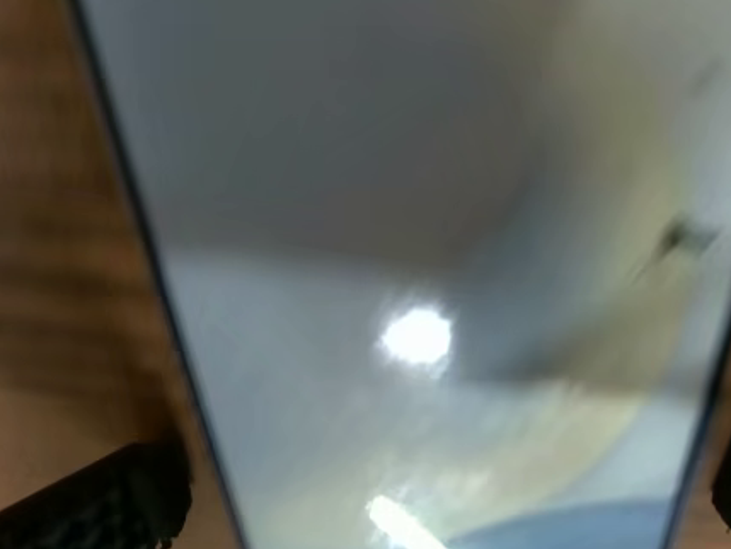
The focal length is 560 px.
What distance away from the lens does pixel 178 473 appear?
100 millimetres

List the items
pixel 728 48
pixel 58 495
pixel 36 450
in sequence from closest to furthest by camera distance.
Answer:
pixel 728 48, pixel 58 495, pixel 36 450

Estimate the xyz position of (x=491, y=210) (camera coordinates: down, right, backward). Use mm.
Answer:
(-8, 16, -69)

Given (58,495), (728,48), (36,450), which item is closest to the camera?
(728,48)

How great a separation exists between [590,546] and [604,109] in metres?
0.079

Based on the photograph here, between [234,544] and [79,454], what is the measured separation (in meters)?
0.034

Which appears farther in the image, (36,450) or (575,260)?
(36,450)

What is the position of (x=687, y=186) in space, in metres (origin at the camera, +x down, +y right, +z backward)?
(-0.011, 0.040, -0.064)

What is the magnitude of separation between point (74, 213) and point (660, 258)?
7.9cm

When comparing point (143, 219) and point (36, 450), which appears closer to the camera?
point (143, 219)

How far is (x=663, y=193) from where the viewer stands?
0.064m

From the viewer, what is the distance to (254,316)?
0.269ft

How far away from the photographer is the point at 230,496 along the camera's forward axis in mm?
104

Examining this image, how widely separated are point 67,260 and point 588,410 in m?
0.080

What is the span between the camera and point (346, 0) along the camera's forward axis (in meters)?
0.060

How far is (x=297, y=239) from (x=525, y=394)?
41mm

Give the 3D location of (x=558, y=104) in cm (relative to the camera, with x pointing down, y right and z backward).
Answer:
(-1.9, 2.2, -6.1)

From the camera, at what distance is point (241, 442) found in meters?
0.095

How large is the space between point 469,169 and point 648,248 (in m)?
0.026

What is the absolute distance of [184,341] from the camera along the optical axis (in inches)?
3.46

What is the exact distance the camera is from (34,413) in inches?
3.99

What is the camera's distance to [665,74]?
58 mm

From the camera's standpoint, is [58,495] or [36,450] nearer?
[58,495]
